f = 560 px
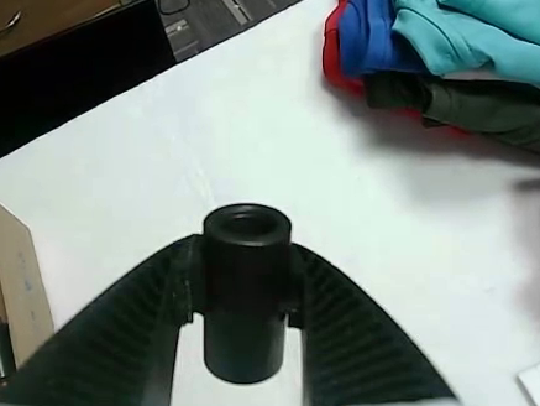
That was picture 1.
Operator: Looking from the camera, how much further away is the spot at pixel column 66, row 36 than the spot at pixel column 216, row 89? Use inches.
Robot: 22.7
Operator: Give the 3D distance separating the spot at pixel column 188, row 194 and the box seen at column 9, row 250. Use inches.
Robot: 4.9
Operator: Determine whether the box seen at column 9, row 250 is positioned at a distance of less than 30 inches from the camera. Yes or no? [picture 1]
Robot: yes
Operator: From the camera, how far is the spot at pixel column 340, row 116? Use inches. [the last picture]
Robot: 16.2
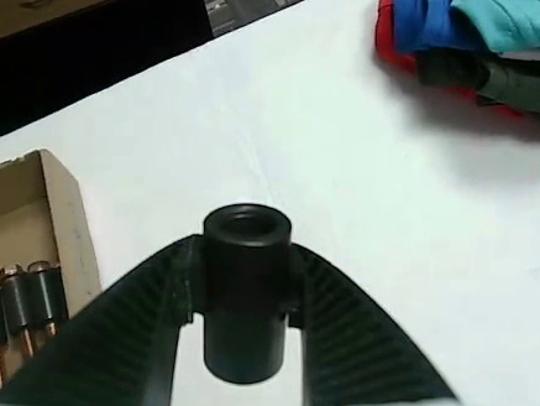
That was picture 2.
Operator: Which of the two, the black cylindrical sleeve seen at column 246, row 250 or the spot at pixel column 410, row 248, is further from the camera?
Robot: spot at pixel column 410, row 248
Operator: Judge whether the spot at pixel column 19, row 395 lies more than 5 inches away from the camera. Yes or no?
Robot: no
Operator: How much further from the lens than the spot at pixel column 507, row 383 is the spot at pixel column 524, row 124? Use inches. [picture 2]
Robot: 2.6
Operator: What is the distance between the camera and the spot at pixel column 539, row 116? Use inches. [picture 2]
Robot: 14.0
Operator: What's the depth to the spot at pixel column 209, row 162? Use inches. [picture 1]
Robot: 16.4
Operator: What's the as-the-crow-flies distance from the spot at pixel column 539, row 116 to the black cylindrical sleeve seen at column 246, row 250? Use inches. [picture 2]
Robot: 11.8
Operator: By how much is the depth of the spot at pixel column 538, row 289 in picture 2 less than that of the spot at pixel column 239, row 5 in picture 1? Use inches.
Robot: 44.2
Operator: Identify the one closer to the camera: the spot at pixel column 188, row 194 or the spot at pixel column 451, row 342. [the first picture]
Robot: spot at pixel column 451, row 342
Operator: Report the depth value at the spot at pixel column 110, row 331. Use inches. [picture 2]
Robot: 4.0
